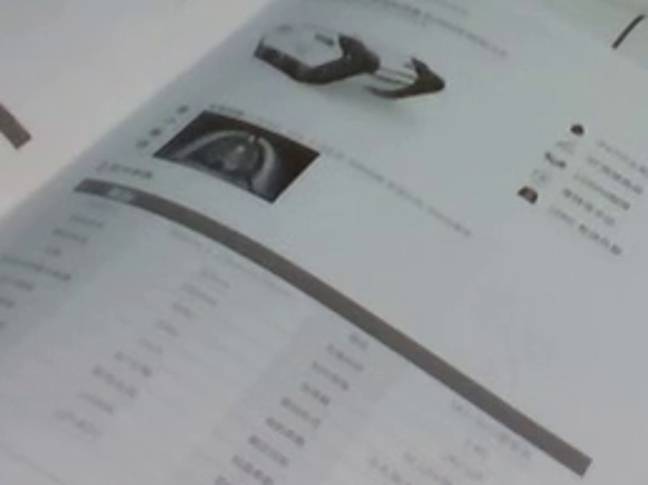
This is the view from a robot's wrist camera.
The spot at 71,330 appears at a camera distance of 43 cm.
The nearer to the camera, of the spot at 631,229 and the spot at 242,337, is the spot at 242,337.
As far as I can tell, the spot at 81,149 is 49 cm from the camera.
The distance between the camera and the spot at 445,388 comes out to 44 cm.
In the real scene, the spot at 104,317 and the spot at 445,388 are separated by 10 cm, point to point.
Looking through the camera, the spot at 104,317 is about 43 cm away.
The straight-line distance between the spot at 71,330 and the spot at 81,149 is 9 cm.
